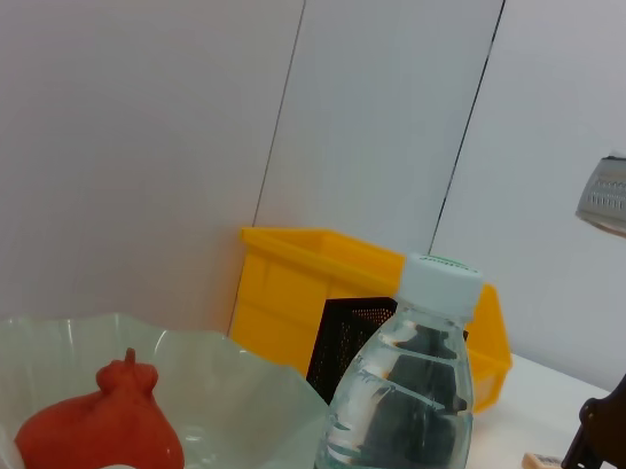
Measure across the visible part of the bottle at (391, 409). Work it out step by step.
Physical span ≈ 5.5 cm
Edges: (334, 395), (470, 430)
Span in the image = sqrt((470 - 334)^2 + (430 - 395)^2) = 140 px
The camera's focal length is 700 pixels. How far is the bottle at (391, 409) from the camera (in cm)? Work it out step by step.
Depth = focal length * physical span / span in the image = 700 * 5.5 / 140 = 27.5 cm
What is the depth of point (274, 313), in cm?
58.3
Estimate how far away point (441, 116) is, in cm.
88.1
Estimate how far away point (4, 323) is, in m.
0.425
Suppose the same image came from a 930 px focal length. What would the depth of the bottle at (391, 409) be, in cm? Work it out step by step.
Depth = focal length * physical span / span in the image = 930 * 5.5 / 140 = 36.5 cm
